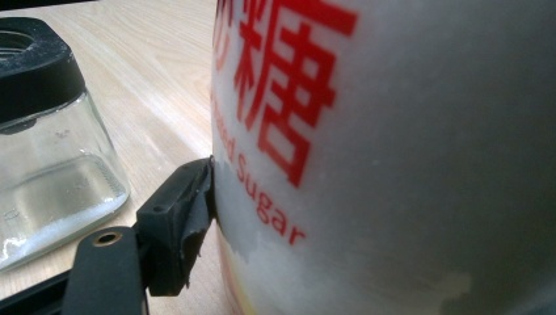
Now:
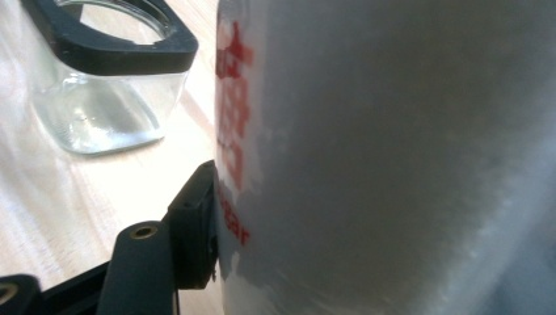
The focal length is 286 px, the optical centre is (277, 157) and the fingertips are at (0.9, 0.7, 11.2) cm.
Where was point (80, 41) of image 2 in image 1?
out of view
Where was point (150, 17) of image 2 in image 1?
[4, 50]
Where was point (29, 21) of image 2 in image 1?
out of view
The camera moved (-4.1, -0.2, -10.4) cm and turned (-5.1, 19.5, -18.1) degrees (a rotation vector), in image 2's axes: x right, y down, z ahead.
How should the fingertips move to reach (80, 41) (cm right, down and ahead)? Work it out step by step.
Match in image 1: out of view, so can't triangulate
Depth by eye ~ 12.7 cm
Right of the camera = (x - centre x) * depth / focal length = (80 - 277) * 12.7 / 286 = -8.7 cm
Down from the camera = (y - centre y) * depth / focal length = (41 - 157) * 12.7 / 286 = -5.2 cm
Offset = (right, down, depth) - fingertips = (-8.7, -5.2, 12.7) - (0.9, 0.7, 11.2) = (-9.6, -5.9, 1.5) cm
Would closing now pinch that exact spot? no
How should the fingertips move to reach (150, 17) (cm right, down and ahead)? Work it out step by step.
Match in image 1: (4, 50)
Lens distortion: small
Without the rotation = (4, 50) rotated by (5.1, -19.5, 18.1) degrees = (-222, -209)
Shift in x = -222 - 150 = -372 px
Pixels from centre = -222 - 277 = -499 px
Depth = (focal length * move right - pixels from centre * move ahead) / shift = (286 * (-4.1) - (-499) * (-10.4)) / (-372) = (-1172.6 - 5189.6) / (-372) = -6362.2 / (-372) = 17.1 cm
Right of the camera = (x - centre x) * depth / focal length = (150 - 277) * 17.1 / 286 = -7.6 cm
Down from the camera = (y - centre y) * depth / focal length = (17 - 157) * 17.1 / 286 = -8.4 cm
Offset = (right, down, depth) - fingertips = (-7.6, -8.4, 17.1) - (0.9, 0.7, 11.2) = (-8.5, -9.1, 5.9) cm
Would closing now pinch that exact spot? no
